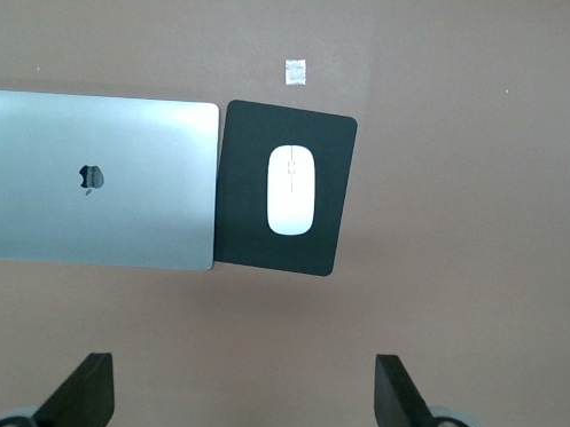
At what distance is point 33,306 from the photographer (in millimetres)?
577

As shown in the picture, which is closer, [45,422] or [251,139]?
[45,422]

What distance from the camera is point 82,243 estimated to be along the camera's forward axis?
0.56m

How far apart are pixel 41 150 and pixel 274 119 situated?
290mm

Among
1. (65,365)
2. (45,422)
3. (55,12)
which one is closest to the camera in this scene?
(45,422)

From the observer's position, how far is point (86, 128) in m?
0.53

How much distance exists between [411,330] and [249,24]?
44.4cm

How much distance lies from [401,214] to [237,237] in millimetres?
212

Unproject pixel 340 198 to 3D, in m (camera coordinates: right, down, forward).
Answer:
(0.069, -0.019, 0.565)

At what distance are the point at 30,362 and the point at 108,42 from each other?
1.418 feet

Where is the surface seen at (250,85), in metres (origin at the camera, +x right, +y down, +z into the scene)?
(-0.042, -0.157, 0.535)

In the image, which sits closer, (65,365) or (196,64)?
(196,64)

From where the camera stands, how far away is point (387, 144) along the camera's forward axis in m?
0.56

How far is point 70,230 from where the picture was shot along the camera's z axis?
55.6 centimetres

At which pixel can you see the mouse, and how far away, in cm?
(291, 189), 56.1 cm

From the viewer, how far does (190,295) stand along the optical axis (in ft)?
1.91

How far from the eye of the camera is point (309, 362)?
605 millimetres

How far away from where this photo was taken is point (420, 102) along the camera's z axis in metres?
0.55
